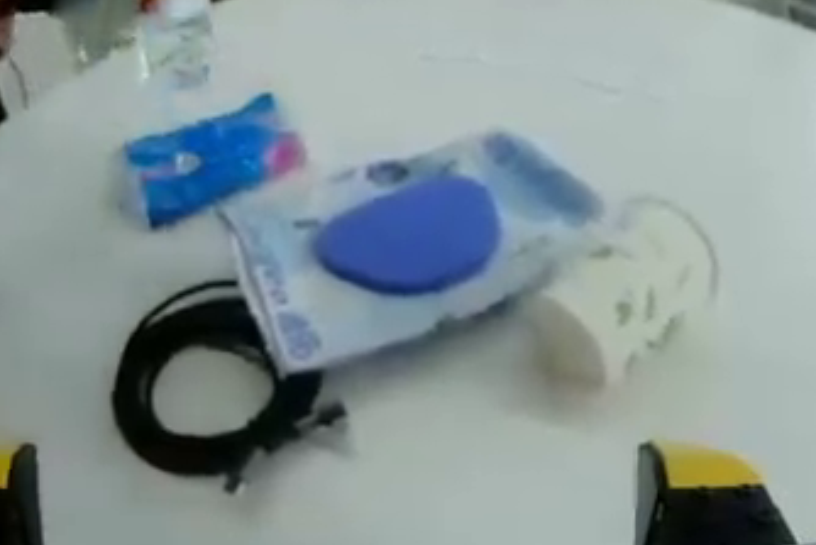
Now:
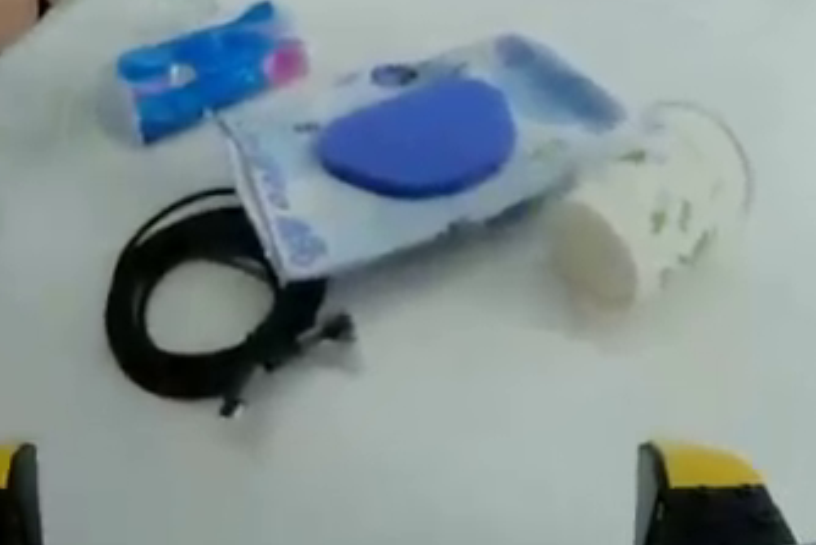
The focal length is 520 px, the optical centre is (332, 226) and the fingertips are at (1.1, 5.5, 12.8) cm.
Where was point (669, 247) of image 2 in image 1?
[636, 336]
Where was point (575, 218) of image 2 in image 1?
[548, 314]
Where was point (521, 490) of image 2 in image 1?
out of view
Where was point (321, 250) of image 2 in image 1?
[317, 344]
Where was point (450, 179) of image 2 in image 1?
[438, 276]
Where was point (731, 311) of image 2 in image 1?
[698, 388]
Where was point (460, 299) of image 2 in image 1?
[447, 387]
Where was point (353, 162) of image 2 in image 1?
[348, 260]
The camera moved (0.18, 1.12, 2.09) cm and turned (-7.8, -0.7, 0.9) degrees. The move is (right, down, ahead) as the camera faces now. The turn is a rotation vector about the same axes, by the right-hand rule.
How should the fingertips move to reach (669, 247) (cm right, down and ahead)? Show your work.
In image 1: (636, 336)
Lens distortion: too large to triangulate
Estimated depth ≈ 17.1 cm
Right of the camera ≈ 13.1 cm
Down from the camera ≈ 0.8 cm
From the fingertips = (right, down, depth) - fingertips = (13.1, 0.8, 17.1) - (1.1, 5.5, 12.8) = (12.0, -4.7, 4.3) cm
If I closed now, would that point be between the fingertips? no
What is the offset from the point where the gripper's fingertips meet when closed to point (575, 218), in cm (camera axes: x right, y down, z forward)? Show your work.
In image 1: (548, 314)
Lens distortion: too large to triangulate
Estimated depth ≈ 19.1 cm
Right of the camera ≈ 9.7 cm
Down from the camera ≈ -0.3 cm
From the fingertips = (right, down, depth) - fingertips = (9.7, -0.3, 19.1) - (1.1, 5.5, 12.8) = (8.6, -5.8, 6.3) cm
If I closed now, would that point be between the fingertips? no
